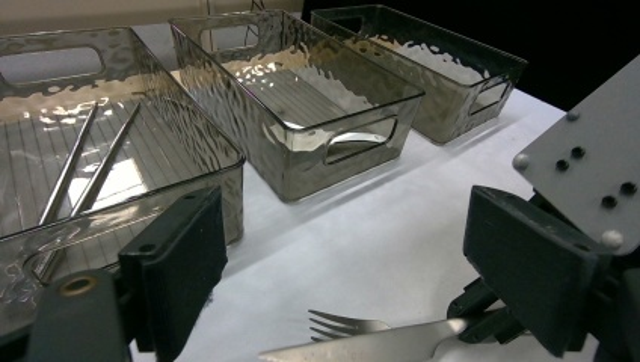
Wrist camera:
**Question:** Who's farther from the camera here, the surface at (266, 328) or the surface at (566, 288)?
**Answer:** the surface at (266, 328)

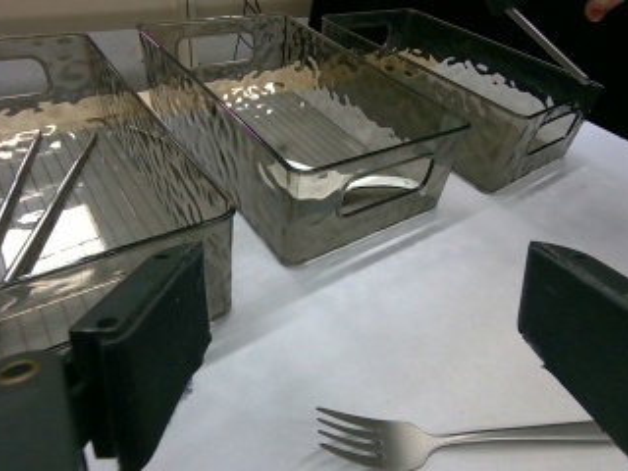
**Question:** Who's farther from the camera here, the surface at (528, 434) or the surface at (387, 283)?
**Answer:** the surface at (387, 283)

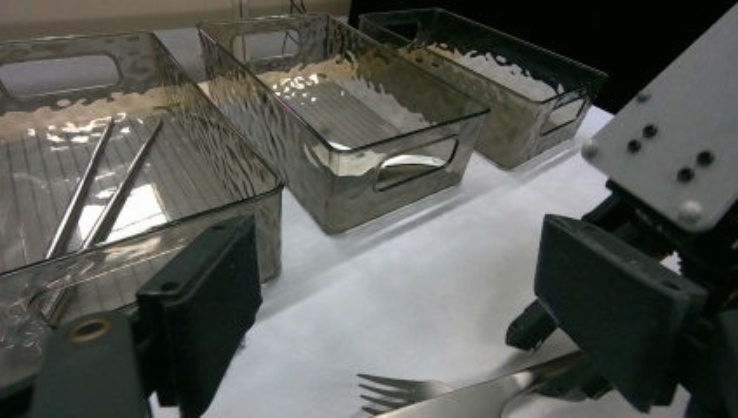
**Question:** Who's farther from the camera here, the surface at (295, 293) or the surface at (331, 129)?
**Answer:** the surface at (331, 129)

